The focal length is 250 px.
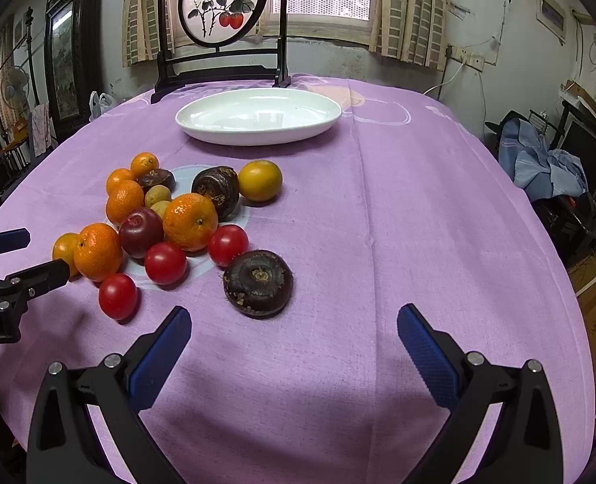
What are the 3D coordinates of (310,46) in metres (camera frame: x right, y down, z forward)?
(0.060, -0.893, 0.869)

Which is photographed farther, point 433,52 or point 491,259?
point 433,52

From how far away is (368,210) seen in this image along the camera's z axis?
0.708 ft

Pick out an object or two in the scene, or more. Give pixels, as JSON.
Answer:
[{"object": "round painted panel", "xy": [218, 3]}]

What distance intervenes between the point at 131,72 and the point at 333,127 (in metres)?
1.50

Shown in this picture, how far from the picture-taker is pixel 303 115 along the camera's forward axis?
1.214 feet

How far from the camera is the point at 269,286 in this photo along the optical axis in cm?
14.2

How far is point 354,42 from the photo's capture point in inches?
32.25

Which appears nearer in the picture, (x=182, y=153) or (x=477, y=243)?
(x=477, y=243)

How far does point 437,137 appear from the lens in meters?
0.34

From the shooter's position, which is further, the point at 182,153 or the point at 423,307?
the point at 182,153

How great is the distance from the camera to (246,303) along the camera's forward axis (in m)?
0.14

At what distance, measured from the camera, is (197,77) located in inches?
19.95

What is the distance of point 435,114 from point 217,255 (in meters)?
0.53

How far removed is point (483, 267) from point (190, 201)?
0.25 metres

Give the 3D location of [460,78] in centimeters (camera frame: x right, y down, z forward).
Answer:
(78.4, -78.1, 79.5)

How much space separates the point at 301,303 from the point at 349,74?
45.84 inches

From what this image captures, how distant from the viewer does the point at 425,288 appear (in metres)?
0.16
